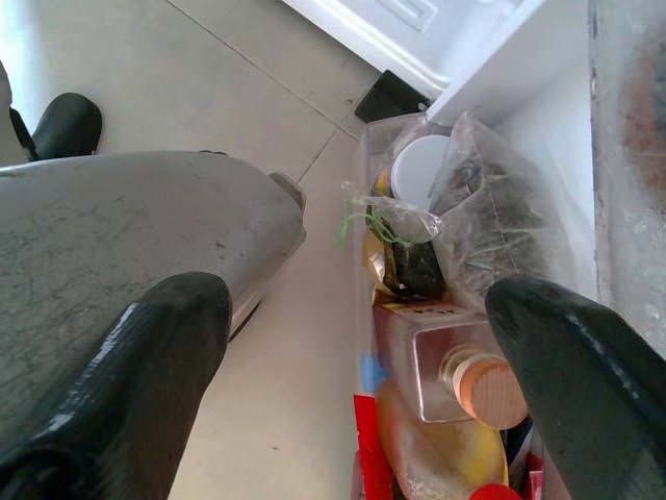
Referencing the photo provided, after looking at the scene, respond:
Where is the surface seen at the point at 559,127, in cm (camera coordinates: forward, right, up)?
(29.2, 15.7, 8.3)

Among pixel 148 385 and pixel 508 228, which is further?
pixel 508 228

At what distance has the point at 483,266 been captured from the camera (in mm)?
274

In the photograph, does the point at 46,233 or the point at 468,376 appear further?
the point at 468,376

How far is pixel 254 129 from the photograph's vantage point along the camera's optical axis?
22.09 inches

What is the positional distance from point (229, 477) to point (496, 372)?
18.38 inches

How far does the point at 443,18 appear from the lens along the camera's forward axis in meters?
0.475

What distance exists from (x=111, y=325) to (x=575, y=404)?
3.16 inches

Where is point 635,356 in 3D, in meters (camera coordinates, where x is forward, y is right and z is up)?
(0.064, 0.046, -0.017)

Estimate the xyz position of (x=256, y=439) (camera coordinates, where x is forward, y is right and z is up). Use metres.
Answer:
(0.550, -0.104, -0.253)

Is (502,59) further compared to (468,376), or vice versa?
(502,59)

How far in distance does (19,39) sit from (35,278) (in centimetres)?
64.9

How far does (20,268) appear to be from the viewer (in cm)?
8.6

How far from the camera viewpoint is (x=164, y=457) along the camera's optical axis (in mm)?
69

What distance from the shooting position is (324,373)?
556mm

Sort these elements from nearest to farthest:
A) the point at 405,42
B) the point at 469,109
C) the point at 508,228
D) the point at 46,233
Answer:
the point at 46,233, the point at 508,228, the point at 469,109, the point at 405,42

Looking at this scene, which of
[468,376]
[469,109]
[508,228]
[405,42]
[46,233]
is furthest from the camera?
[405,42]

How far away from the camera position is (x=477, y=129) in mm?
314

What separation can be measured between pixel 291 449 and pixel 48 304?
53.3cm

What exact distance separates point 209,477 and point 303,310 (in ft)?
0.818

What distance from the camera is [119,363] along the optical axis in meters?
0.061

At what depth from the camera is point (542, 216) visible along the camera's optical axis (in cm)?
28.8

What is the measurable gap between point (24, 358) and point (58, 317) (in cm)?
1.0
